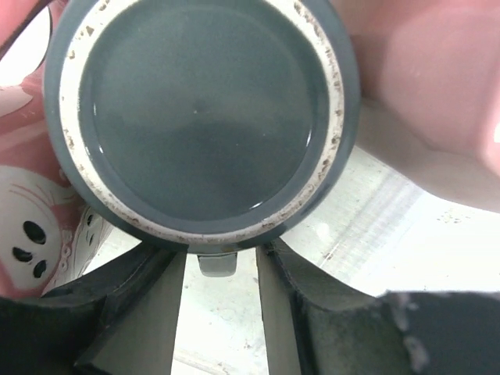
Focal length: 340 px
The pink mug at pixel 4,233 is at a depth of 7.7cm.
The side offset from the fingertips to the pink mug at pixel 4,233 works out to 4.7cm to the left.
